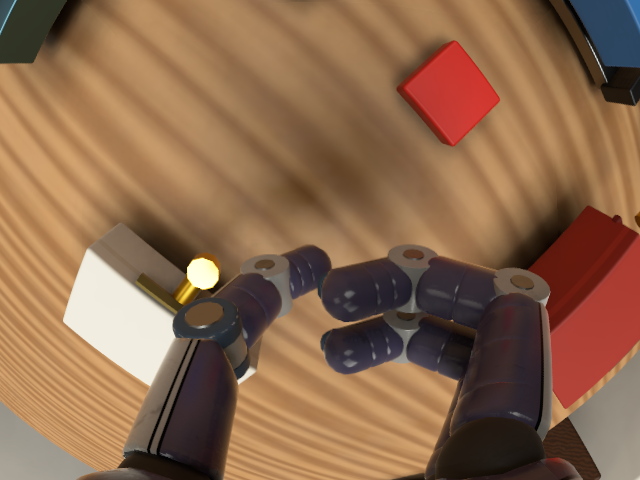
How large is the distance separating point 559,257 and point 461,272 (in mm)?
111

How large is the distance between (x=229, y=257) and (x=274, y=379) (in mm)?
106

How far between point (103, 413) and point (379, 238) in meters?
0.36

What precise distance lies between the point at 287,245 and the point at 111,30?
15.8 cm

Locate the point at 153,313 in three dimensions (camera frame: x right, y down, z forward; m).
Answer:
(-0.076, 0.033, 0.121)

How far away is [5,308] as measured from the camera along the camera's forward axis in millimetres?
183

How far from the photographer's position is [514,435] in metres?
0.03

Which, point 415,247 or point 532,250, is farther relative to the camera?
point 532,250

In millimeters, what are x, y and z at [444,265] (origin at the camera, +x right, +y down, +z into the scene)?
(36, 7, 81)

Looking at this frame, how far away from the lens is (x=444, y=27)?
116mm

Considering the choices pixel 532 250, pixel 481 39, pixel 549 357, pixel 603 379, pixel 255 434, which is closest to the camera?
pixel 549 357

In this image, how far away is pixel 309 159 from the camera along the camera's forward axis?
0.473 feet

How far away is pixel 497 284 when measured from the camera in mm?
70

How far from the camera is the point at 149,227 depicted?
156 millimetres

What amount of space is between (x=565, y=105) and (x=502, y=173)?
0.219 ft

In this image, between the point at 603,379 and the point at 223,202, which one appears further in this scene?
the point at 603,379

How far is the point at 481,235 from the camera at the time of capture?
0.541 feet

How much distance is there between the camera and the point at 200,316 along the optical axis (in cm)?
7.9

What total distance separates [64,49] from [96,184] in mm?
88

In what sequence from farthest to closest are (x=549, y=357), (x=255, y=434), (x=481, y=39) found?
1. (x=255, y=434)
2. (x=481, y=39)
3. (x=549, y=357)

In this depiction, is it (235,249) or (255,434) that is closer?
(235,249)

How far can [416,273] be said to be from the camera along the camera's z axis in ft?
0.27

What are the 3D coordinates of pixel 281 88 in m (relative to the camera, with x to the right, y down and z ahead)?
(-0.018, -0.071, 0.129)
